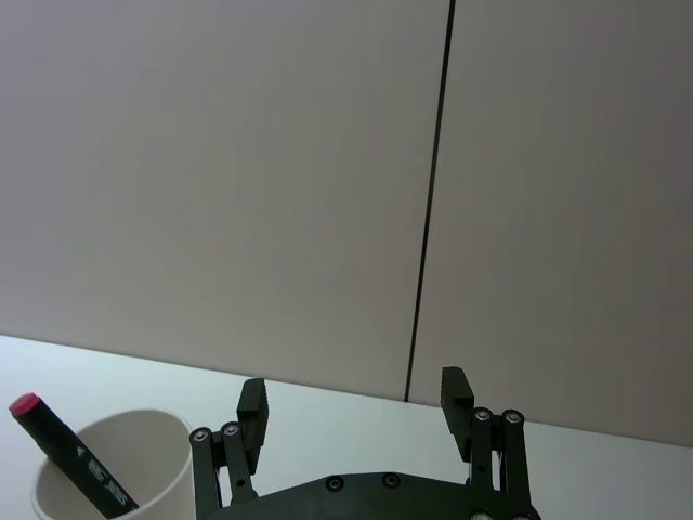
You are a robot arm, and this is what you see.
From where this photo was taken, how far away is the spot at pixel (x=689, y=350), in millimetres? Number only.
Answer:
369
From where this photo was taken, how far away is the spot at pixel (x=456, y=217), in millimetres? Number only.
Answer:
367
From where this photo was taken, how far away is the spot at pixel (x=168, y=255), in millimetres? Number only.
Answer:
444
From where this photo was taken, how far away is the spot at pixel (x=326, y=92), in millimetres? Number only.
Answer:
350
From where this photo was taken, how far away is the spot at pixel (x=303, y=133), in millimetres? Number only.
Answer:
367
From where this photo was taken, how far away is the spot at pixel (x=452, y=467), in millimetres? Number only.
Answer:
406
